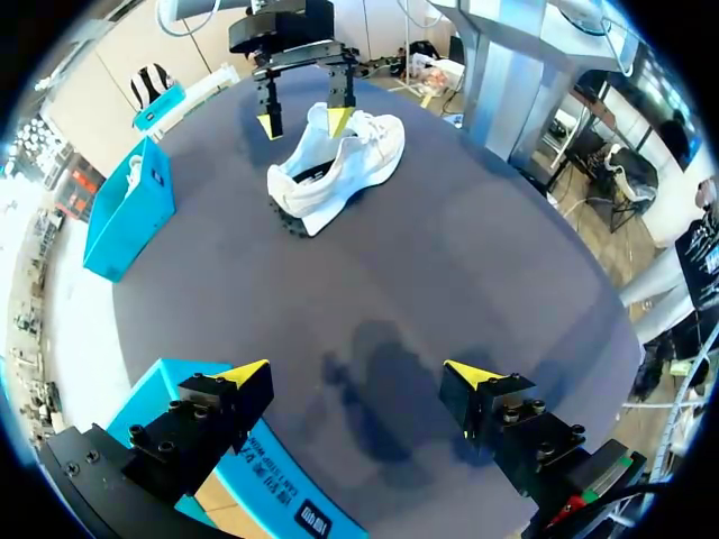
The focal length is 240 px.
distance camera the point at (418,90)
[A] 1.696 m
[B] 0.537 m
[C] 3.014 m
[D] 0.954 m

[A] 1.696 m

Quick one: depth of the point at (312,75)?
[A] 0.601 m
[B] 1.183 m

[A] 0.601 m

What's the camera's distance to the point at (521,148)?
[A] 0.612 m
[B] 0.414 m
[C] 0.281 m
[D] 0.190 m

[A] 0.612 m

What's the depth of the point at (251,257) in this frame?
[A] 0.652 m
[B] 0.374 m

[B] 0.374 m

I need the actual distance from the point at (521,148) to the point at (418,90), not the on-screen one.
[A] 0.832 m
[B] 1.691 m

[B] 1.691 m

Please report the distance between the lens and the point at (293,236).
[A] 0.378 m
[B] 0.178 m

[A] 0.378 m

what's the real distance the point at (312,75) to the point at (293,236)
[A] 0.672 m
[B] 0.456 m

[A] 0.672 m

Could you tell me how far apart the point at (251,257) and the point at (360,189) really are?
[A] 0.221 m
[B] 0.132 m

[A] 0.221 m

